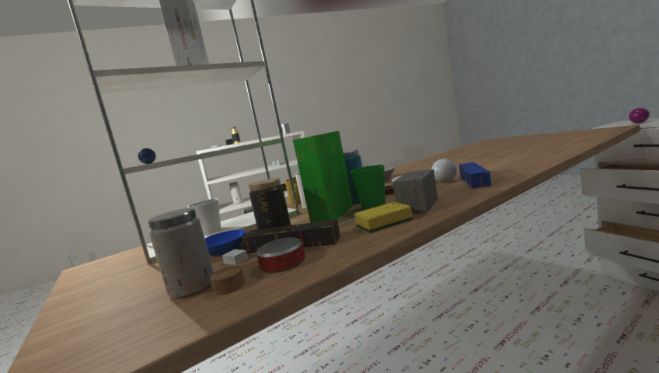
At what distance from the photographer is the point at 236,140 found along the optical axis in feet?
7.227

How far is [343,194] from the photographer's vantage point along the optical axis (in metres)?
0.868

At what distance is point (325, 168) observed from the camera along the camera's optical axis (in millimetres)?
783

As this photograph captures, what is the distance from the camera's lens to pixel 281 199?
734 millimetres

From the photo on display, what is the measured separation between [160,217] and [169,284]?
11.0 centimetres

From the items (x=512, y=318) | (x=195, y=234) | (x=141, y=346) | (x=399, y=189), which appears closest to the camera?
(x=141, y=346)

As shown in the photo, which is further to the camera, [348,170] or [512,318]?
[512,318]

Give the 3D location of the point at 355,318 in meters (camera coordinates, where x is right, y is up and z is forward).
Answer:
(0.138, -0.698, 1.719)

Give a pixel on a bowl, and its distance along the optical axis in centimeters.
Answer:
(223, 238), 78.3 centimeters

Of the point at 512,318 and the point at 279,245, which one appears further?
the point at 512,318

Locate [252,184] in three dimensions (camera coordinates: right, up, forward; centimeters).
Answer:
(-17.1, 0.4, 72.7)

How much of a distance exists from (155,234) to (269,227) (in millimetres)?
256

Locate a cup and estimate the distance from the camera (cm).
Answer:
(208,214), 86.2 cm

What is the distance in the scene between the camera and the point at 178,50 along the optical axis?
2.765 ft

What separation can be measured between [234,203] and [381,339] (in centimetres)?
129.3

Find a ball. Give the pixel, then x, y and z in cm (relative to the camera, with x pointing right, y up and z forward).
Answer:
(147, 155), at (-44.5, 7.5, 79.2)

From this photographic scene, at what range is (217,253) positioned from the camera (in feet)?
2.296

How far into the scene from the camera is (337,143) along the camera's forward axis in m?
0.874

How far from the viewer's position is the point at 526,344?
1.307 metres

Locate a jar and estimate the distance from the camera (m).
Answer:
(181, 252), 0.516 m

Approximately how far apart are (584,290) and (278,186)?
1671 mm
